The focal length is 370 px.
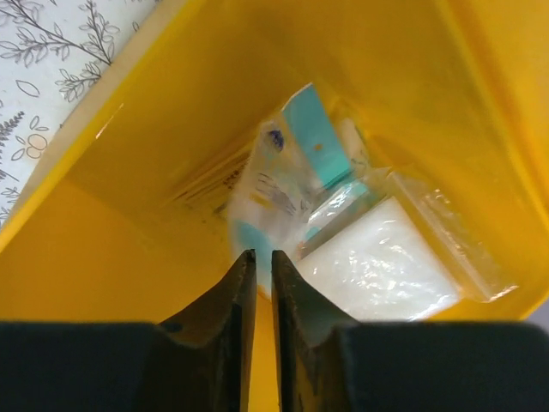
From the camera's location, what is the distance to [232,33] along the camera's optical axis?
0.641 feet

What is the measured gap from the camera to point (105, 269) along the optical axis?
167mm

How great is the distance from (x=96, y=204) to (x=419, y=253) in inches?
7.18

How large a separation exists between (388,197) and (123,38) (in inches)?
6.49

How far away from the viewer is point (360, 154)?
0.228 m

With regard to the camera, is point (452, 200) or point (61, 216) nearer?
point (61, 216)

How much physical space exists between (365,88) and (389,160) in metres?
0.053

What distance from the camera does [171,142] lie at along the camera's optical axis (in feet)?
0.687

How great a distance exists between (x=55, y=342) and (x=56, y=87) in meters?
0.187

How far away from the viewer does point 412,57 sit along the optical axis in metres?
0.133

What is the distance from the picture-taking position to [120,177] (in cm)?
20.8

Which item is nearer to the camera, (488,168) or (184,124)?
(488,168)

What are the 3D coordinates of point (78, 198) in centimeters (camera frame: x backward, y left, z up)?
(-19.3, 10.4, 0.4)

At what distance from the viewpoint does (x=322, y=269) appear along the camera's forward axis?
0.745ft

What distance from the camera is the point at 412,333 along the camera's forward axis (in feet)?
0.108

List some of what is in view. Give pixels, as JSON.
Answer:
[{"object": "clear packet", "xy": [383, 262]}]

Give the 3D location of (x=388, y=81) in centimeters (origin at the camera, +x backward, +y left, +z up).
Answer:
(-16.4, -5.0, 5.5)

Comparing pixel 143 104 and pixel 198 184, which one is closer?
pixel 143 104
